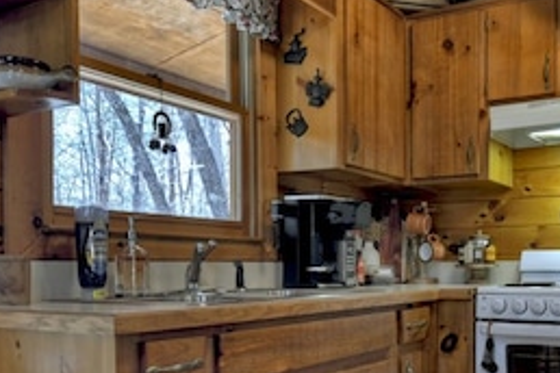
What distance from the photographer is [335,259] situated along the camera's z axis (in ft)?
8.22

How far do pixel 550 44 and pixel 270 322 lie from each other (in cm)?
179

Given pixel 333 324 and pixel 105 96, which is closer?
pixel 333 324

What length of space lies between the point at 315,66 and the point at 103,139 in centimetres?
88

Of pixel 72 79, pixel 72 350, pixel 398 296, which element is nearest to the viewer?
pixel 72 350

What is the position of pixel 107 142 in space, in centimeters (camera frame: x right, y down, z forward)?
(-50, -12, 216)

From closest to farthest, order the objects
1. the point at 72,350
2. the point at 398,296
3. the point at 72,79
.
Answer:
the point at 72,350, the point at 72,79, the point at 398,296

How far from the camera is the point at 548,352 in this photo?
208 cm

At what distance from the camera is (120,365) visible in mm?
1286

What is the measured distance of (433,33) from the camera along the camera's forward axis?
2916mm

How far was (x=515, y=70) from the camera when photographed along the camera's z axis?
2.62 meters

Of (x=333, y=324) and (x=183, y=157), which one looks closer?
(x=333, y=324)

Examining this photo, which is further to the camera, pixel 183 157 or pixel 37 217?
pixel 183 157

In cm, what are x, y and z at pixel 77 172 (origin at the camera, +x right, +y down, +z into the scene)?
(-56, -3, 206)

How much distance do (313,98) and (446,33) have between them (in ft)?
2.62

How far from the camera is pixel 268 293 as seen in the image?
2.18 meters

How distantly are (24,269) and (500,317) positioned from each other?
1547mm

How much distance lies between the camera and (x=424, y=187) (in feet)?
9.65

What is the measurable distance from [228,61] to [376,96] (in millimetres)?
634

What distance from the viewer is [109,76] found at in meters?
2.17

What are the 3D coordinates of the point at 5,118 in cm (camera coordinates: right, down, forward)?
(-67, -16, 186)

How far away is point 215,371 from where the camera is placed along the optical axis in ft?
4.83

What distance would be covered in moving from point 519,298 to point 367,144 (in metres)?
0.93
